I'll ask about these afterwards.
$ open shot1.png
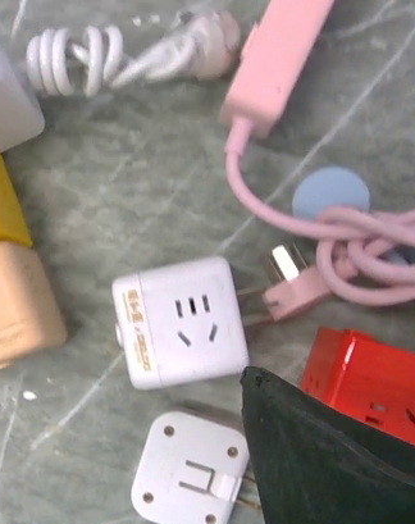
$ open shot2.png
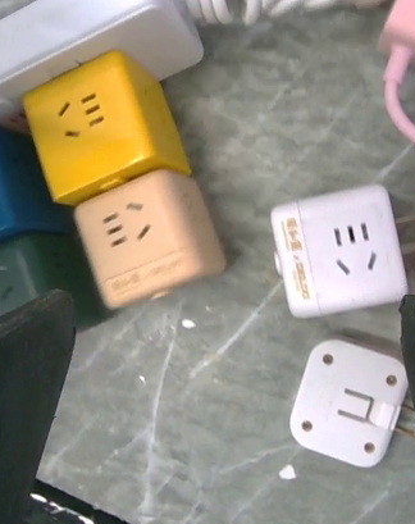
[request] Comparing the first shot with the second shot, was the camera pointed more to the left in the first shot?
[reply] no
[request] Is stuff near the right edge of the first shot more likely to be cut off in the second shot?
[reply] yes
